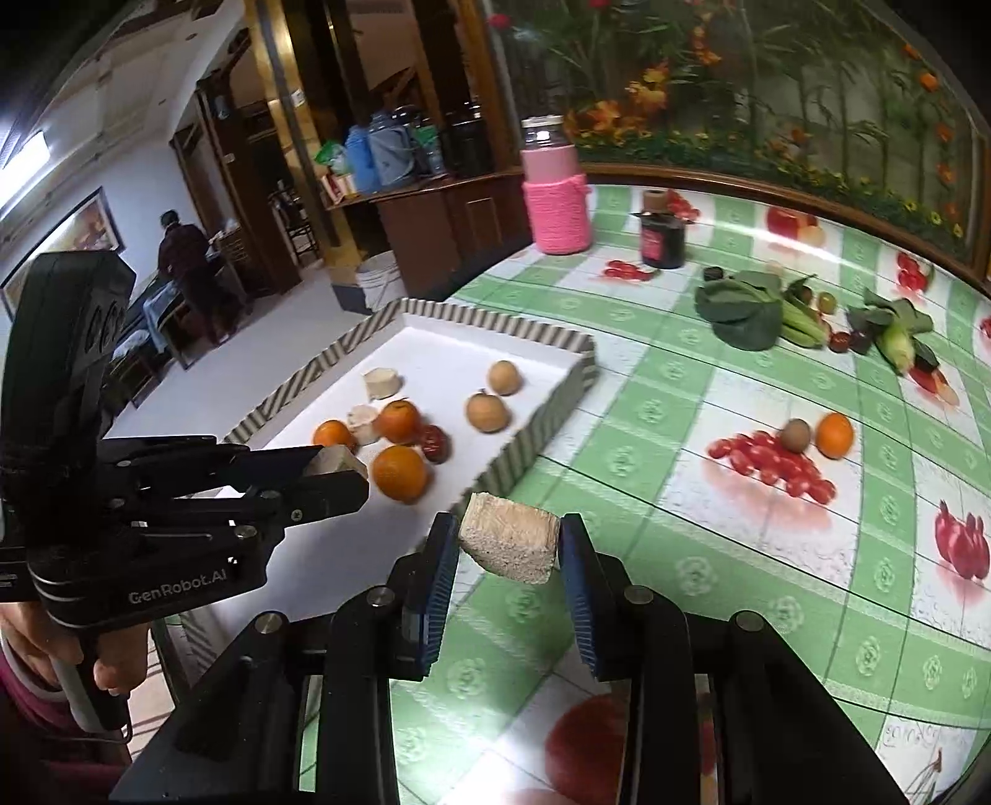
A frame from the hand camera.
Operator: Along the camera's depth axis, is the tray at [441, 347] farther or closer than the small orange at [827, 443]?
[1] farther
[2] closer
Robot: [1]
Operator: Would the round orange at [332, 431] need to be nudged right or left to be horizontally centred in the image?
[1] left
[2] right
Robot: [2]
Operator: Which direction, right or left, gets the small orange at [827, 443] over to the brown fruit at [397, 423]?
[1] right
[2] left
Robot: [2]
